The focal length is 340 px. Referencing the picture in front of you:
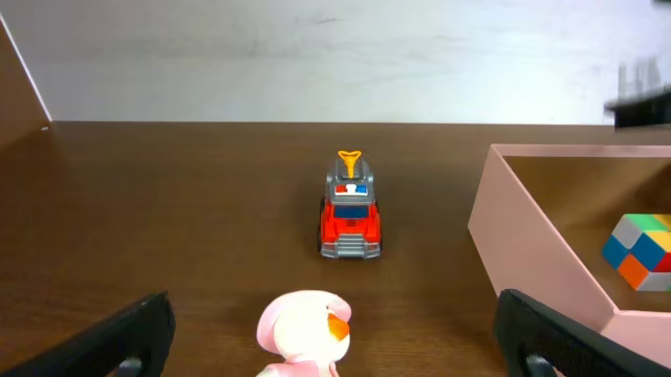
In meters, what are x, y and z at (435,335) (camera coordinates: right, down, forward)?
(0.080, 0.118, 0.273)

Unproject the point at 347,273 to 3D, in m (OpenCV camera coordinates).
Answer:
(0.010, 0.081, 0.328)

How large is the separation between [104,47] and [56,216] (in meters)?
0.327

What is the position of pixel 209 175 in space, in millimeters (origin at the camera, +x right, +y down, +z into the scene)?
(-180, -20, 478)

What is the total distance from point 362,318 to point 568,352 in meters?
0.235

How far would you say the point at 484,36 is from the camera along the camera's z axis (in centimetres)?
54.1

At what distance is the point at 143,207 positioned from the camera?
41.6cm

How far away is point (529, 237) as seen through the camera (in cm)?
25.1

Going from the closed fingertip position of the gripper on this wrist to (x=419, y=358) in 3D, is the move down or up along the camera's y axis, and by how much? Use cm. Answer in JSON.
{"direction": "down", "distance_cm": 9.5}

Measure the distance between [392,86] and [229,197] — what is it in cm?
34.0

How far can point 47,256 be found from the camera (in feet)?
1.144

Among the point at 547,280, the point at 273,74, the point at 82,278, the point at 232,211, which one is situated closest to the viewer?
the point at 547,280

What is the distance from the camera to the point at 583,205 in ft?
1.170

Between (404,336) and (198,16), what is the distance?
21.72 inches

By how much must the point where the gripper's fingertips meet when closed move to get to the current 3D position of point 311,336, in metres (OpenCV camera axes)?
(-0.016, 0.066, 0.133)

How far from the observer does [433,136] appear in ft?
1.892

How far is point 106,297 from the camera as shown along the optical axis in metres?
0.305

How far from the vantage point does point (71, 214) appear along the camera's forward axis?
407 mm

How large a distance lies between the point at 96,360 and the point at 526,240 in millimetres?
267

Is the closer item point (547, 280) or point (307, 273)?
point (547, 280)

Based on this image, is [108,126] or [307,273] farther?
[108,126]

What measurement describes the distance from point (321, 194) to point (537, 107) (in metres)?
0.438

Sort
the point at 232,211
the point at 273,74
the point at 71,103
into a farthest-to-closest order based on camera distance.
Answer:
the point at 71,103
the point at 273,74
the point at 232,211

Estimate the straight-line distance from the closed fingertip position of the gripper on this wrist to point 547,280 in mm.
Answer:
194

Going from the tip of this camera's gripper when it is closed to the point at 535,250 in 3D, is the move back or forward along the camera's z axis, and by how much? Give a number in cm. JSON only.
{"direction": "forward", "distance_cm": 14.7}

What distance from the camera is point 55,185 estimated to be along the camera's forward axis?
457 mm

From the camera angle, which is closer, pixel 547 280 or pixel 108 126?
pixel 547 280
